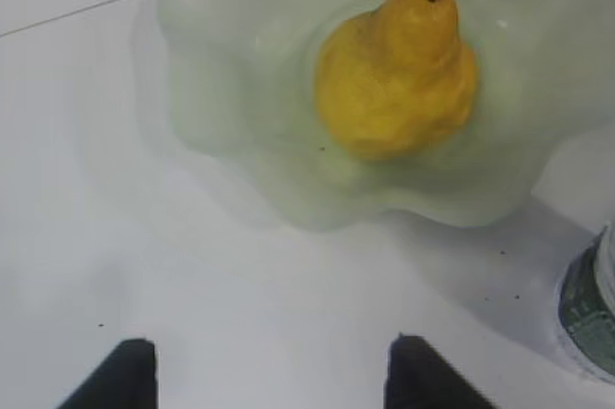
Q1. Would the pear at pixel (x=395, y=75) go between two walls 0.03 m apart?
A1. nope

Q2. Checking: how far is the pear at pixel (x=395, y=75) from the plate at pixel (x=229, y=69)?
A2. 0.100 m

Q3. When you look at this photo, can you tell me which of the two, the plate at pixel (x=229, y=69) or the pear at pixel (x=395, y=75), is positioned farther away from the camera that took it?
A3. the plate

